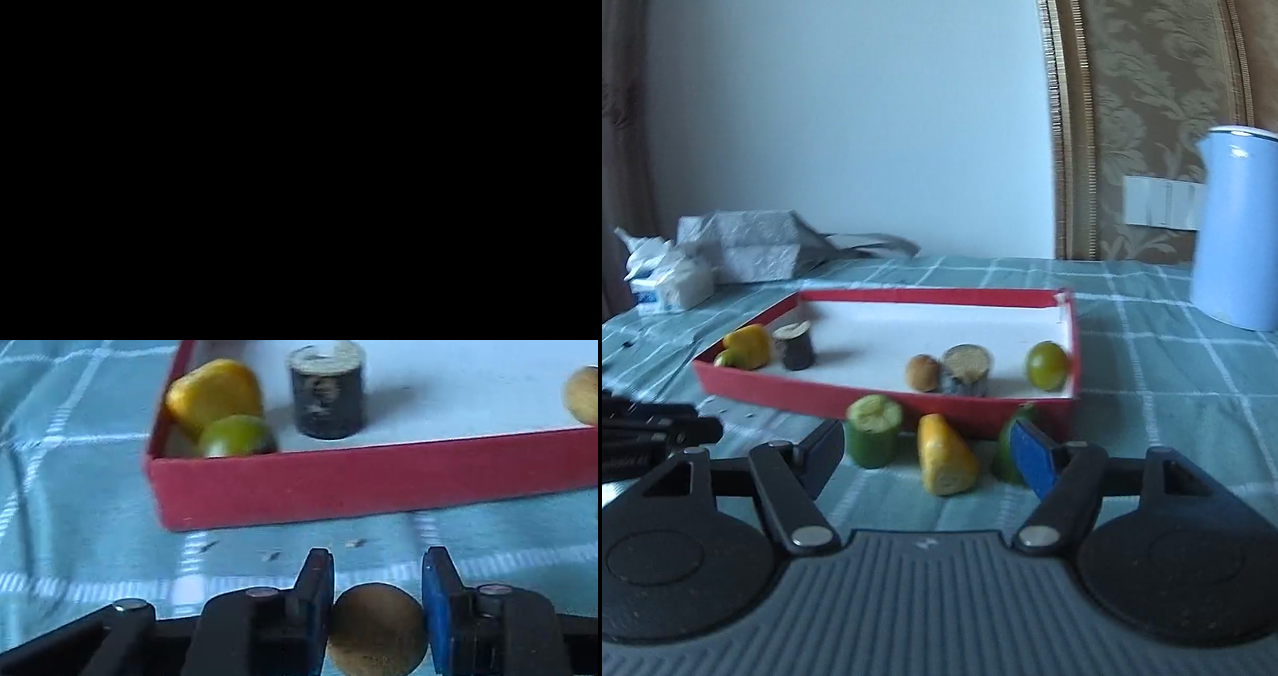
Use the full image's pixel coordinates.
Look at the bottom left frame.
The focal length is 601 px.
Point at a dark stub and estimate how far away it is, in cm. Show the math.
Pixel: (327, 389)
Edges: (291, 389), (363, 389)
Apparent size = 363 − 291 = 72 px
True size ≈ 3.2 cm
Depth = focal length × true size / apparent size = 601 × 3.2 / 72 = 26.7 cm
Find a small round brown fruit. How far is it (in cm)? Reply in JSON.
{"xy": [377, 633], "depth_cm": 11.9}
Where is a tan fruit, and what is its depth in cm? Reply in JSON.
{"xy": [595, 394], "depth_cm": 27.5}
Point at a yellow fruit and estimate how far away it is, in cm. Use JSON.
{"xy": [214, 391], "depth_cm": 24.7}
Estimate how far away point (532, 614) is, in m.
0.092
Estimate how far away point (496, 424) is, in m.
0.288
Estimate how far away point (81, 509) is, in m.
0.233
